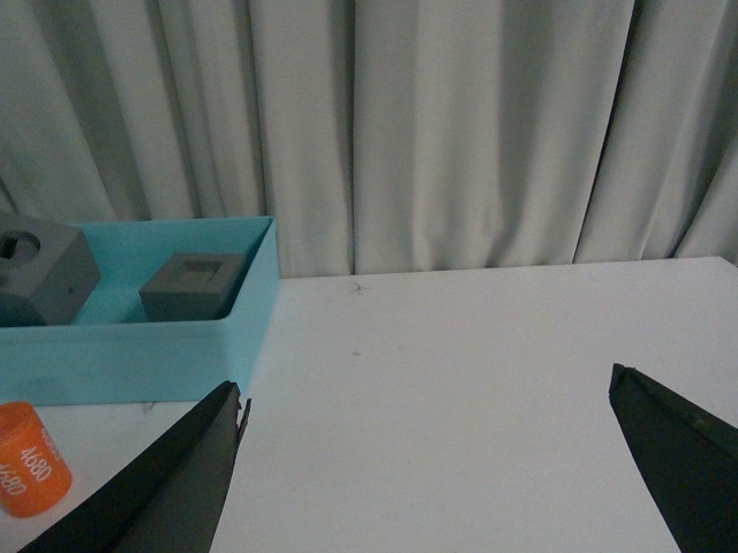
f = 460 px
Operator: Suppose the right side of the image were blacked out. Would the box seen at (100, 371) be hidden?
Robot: no
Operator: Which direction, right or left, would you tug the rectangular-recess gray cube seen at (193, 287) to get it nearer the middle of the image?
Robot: right
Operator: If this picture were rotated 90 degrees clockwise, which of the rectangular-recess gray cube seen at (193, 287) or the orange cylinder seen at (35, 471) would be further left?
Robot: the orange cylinder
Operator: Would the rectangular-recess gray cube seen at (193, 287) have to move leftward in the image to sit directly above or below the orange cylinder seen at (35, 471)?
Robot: yes
